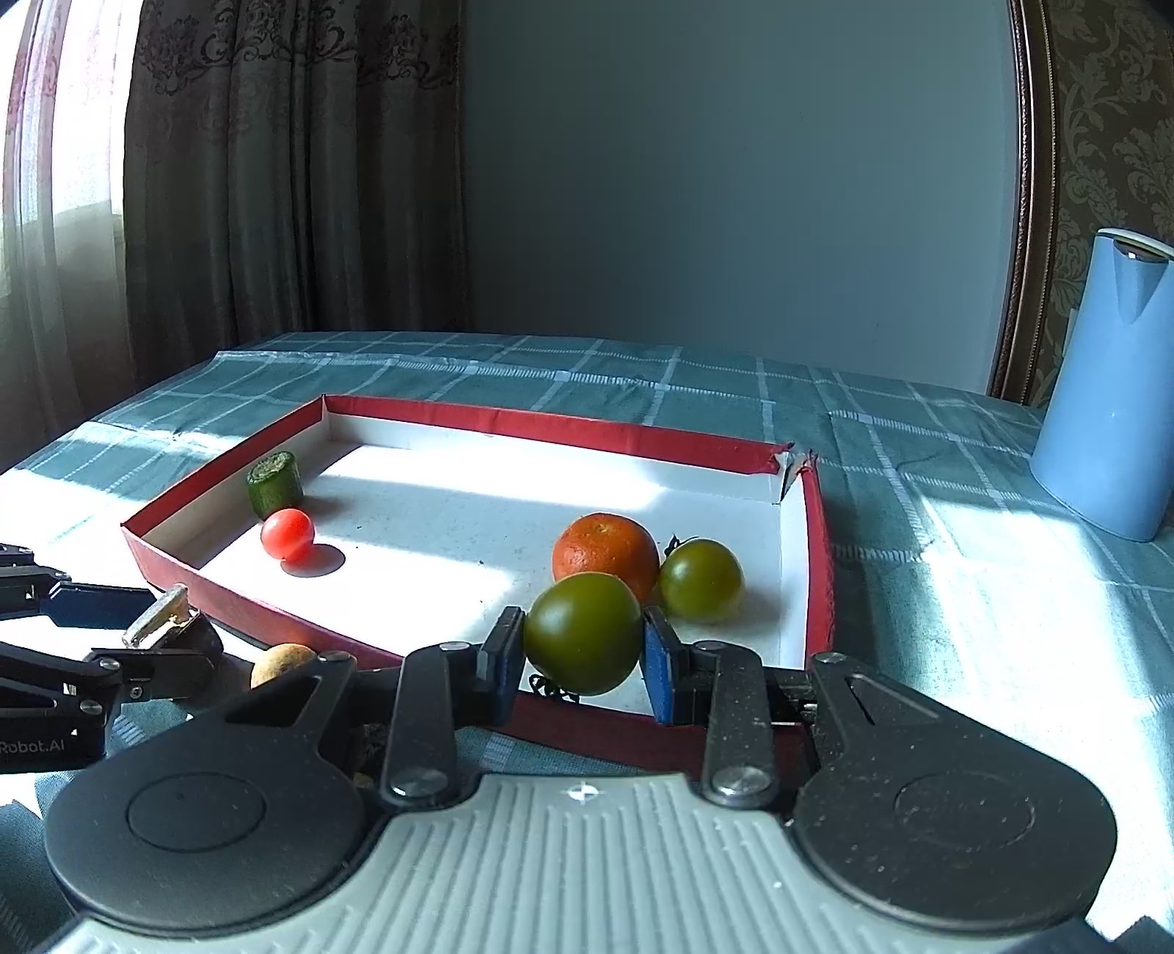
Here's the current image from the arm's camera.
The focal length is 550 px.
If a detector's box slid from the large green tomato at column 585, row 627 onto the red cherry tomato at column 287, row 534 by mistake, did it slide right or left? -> left
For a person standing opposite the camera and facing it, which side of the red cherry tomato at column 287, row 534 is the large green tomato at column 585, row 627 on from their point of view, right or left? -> left
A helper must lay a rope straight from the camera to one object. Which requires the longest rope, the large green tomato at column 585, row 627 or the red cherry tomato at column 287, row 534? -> the red cherry tomato
